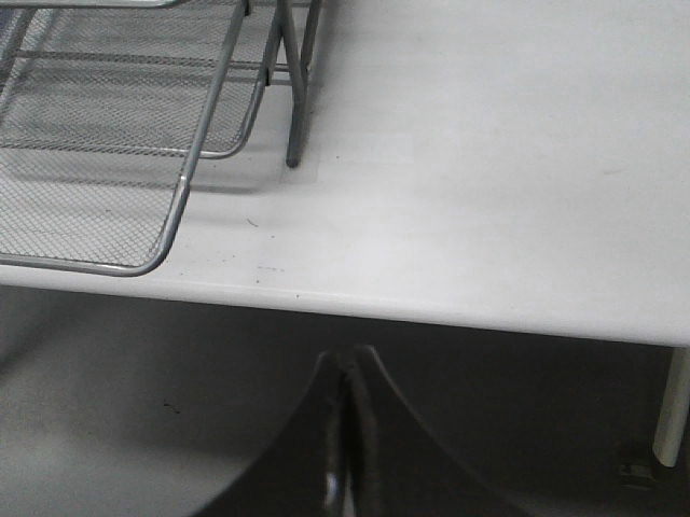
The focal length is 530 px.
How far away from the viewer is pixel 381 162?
424 mm

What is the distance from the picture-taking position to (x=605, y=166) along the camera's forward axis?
40.4 cm

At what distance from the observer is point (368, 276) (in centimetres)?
38.0

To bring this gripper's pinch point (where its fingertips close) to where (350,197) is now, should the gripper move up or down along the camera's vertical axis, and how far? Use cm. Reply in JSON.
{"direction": "up", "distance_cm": 7.0}

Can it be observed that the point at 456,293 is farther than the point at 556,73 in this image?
No

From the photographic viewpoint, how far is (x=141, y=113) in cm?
45.2

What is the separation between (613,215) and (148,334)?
900 millimetres

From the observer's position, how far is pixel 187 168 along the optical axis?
0.30 m

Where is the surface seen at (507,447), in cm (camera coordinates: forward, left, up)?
(92.2, -28.5, -34.8)

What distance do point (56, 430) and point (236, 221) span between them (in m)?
0.88

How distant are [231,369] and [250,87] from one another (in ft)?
2.42

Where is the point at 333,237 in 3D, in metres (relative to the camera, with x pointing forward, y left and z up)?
(0.396, 0.006, 0.006)

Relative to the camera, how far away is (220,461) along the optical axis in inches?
39.27

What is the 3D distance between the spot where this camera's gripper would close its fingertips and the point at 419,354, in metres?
0.80

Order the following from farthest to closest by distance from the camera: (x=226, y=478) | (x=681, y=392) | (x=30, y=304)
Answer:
(x=30, y=304), (x=226, y=478), (x=681, y=392)

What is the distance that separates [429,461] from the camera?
0.07 m

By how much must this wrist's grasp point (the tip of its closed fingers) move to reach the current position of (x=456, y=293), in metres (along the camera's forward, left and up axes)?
(0.252, -0.077, -0.001)

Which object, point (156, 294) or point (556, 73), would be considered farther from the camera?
point (556, 73)

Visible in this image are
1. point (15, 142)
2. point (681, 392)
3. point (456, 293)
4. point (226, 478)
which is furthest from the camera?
point (226, 478)

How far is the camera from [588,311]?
0.35 m

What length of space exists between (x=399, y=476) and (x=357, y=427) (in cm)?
1.8

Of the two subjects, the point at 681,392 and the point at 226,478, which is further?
the point at 226,478

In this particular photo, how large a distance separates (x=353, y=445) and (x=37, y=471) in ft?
3.84

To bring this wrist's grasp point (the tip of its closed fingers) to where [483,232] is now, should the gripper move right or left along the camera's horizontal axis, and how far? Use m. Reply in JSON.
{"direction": "right", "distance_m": 0.100}

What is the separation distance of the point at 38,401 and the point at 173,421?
28.8 centimetres

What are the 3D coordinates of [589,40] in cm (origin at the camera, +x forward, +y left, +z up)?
(46.3, -21.4, 17.8)

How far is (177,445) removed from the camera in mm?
1015
